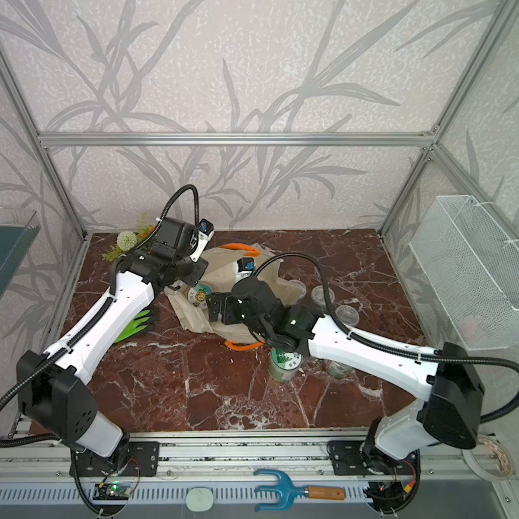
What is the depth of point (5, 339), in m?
0.853
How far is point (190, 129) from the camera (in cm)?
95.7
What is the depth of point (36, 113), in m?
0.909
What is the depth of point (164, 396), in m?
0.850
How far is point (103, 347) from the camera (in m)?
0.476
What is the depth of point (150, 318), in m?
0.974
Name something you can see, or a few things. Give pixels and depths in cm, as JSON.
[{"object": "white wire mesh basket", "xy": [504, 303], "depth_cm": 61.5}, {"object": "white oval button", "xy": [198, 499], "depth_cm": 68.1}, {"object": "green circuit board", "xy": [103, 491], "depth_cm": 72.7}, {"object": "right base wiring bundle", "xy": [396, 491], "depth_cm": 71.5}]
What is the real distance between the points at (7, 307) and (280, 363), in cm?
74.5
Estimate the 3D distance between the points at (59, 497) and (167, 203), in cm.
69.4
